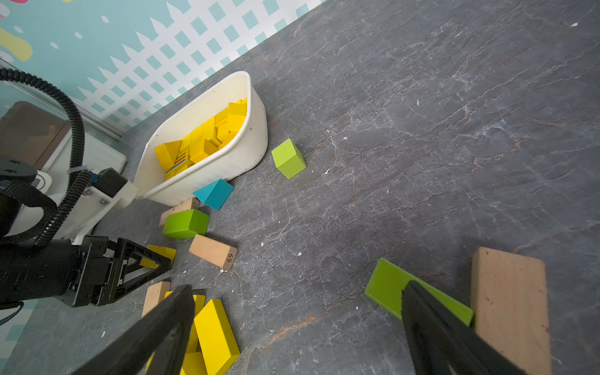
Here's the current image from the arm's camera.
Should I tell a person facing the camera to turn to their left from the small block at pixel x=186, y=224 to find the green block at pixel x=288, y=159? yes
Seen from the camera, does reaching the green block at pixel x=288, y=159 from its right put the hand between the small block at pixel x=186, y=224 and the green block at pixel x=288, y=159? no
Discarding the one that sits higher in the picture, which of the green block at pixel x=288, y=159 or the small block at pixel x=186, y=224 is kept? the small block
